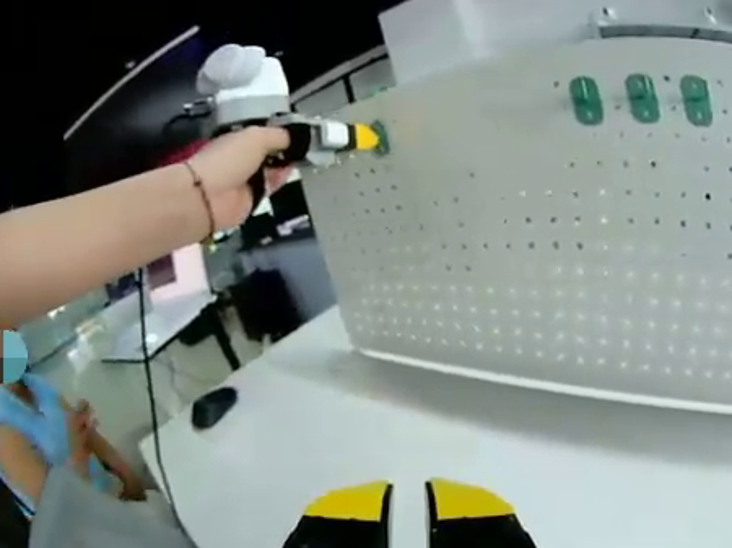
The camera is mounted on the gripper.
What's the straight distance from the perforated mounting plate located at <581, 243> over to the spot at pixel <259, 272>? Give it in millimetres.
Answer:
2757
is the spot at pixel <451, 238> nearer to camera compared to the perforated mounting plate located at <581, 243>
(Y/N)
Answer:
N
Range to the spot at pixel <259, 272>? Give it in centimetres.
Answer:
280.8
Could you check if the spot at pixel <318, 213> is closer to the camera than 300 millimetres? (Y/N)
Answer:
N
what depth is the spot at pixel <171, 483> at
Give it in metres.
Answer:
0.359
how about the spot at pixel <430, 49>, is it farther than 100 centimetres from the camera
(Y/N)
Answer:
Y
